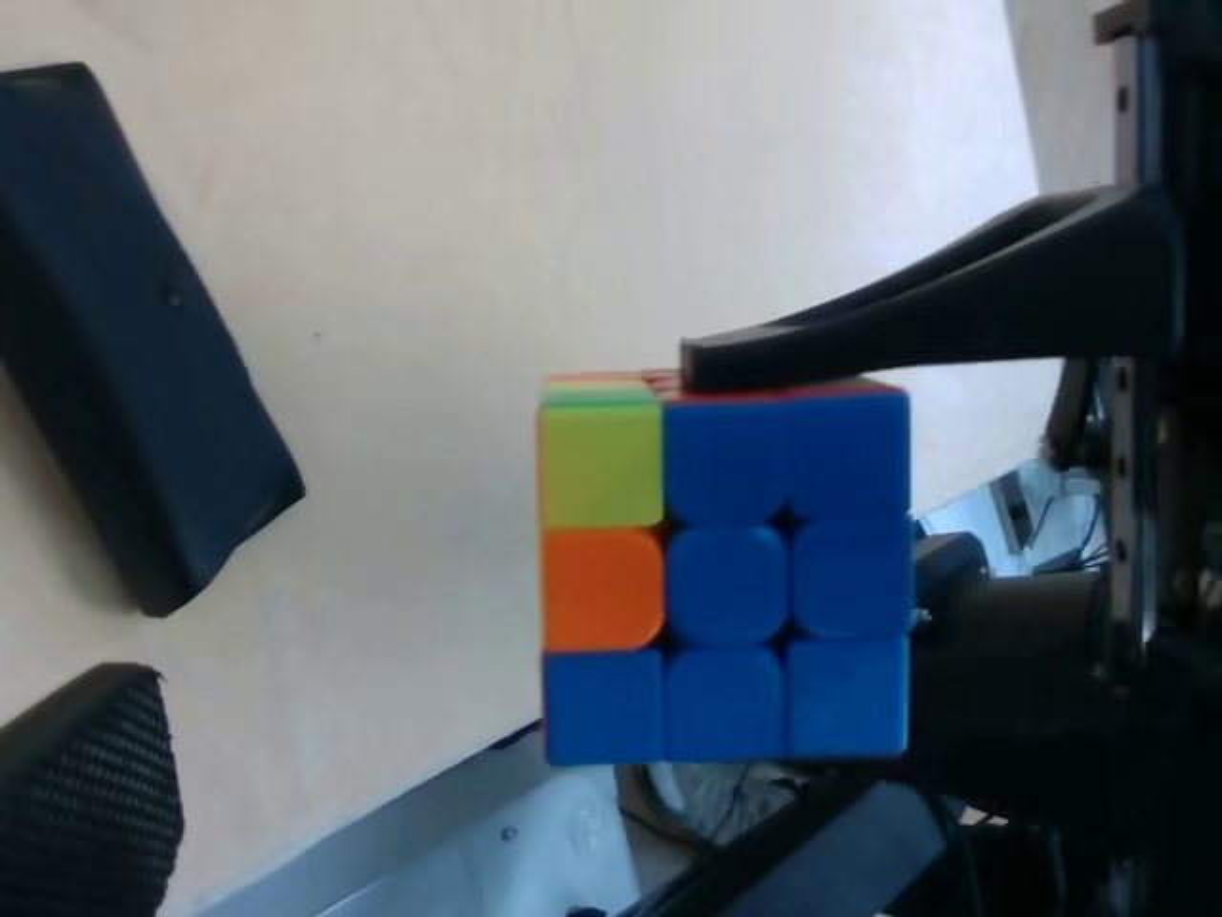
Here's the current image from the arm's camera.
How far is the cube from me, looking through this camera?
6.1 inches
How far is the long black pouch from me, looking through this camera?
14.3 inches
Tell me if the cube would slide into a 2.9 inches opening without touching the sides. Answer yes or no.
yes
